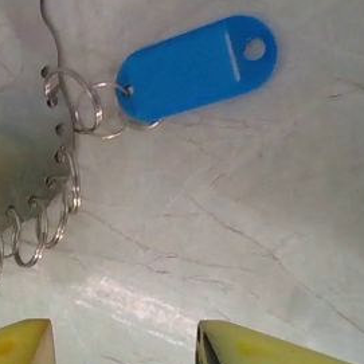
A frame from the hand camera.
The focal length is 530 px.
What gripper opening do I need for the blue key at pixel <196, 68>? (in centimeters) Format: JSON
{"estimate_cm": 2.2}
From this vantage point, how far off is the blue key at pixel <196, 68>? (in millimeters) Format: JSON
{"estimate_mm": 151}
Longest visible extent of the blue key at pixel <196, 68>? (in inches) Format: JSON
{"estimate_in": 1.9}
